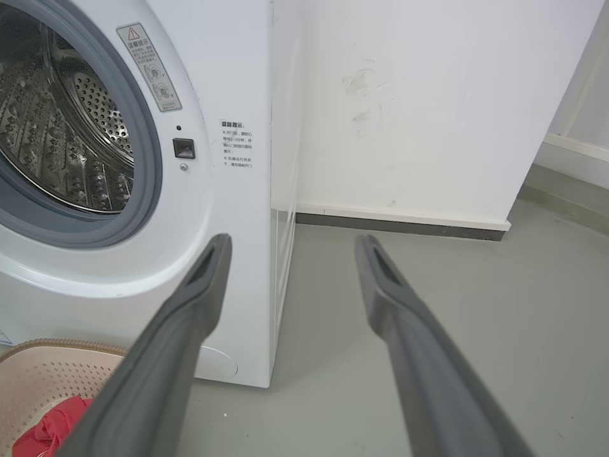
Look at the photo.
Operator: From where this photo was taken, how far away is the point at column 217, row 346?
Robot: It's roughly 51.8 cm from the lens.
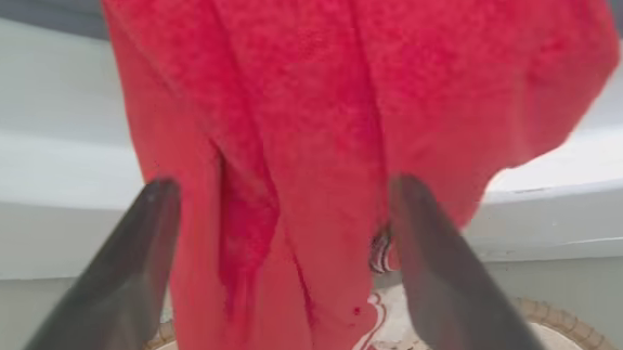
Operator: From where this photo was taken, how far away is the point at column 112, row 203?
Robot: It's roughly 21.2 cm from the lens.
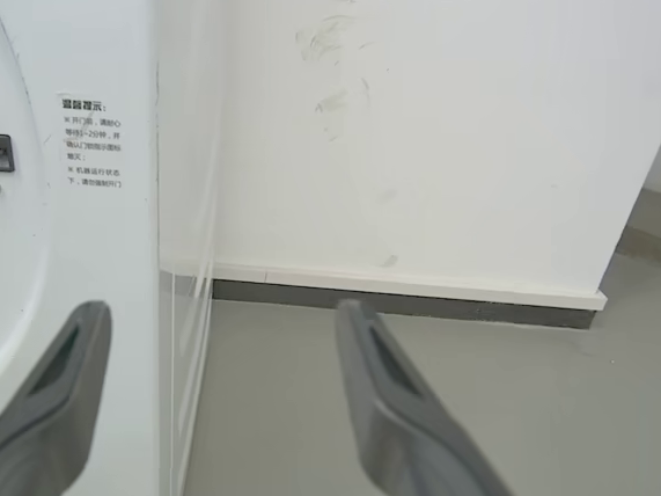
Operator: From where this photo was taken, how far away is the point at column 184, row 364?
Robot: It's roughly 54.1 cm from the lens.
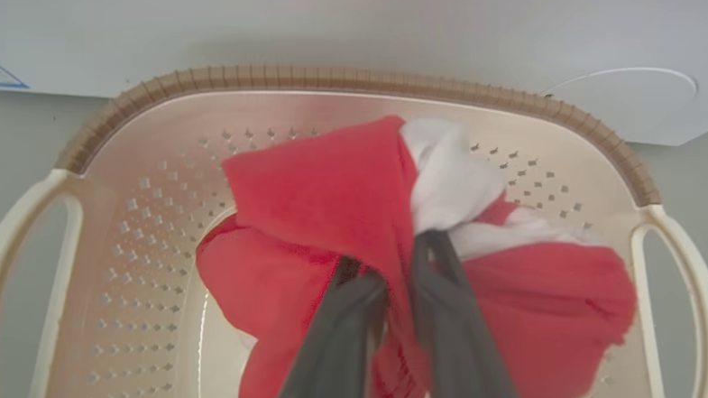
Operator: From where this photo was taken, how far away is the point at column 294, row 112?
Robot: It's roughly 26.3 cm from the lens.
